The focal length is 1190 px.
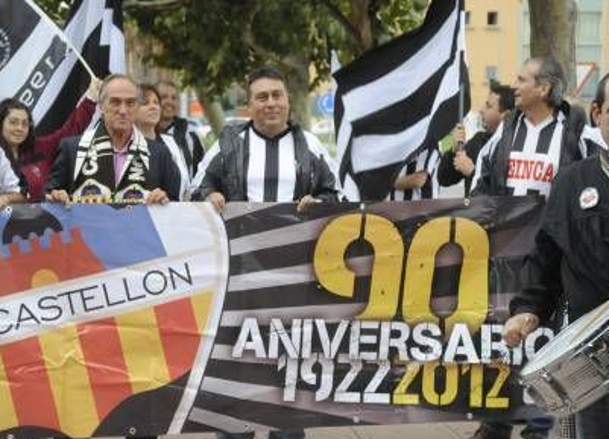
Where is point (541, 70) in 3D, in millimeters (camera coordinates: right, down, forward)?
(1305, -821, 6646)

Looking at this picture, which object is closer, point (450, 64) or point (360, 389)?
point (360, 389)

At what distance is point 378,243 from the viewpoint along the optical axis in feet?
21.1

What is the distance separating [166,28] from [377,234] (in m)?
14.2

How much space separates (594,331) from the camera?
391 cm

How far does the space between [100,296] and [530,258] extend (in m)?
2.53

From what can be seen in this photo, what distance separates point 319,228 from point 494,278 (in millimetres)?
997

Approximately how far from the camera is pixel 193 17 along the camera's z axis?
18.8m

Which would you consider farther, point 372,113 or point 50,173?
point 372,113

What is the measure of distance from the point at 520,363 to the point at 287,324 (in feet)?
4.23

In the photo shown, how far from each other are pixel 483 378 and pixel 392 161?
1837mm

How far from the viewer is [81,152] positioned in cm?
635

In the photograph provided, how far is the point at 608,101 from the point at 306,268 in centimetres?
259

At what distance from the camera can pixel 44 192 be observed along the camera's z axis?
21.4 feet

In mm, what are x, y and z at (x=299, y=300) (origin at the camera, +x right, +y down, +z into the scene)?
(-25, 431, 6389)

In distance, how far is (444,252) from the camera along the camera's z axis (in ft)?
21.3

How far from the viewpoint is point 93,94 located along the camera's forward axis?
7888 mm

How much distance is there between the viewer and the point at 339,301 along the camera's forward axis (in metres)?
6.41

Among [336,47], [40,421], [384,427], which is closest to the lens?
[40,421]

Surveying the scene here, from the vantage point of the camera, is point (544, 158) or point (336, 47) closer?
point (544, 158)

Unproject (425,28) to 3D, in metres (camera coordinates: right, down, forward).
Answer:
(0.80, -1.27, 7.94)

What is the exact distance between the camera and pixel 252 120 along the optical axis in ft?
21.3

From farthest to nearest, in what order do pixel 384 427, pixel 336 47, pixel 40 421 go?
1. pixel 336 47
2. pixel 384 427
3. pixel 40 421
